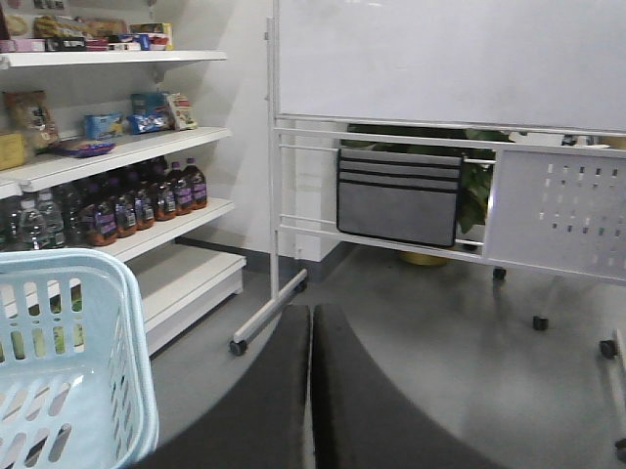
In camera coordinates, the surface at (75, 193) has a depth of 1.553 meters.
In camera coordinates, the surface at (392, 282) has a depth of 2.235 meters.
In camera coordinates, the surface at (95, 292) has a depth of 0.403 meters.
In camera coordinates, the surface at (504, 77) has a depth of 1.330 meters.
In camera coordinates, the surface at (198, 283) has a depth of 1.867 meters.
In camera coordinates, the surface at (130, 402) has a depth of 0.337 meters.
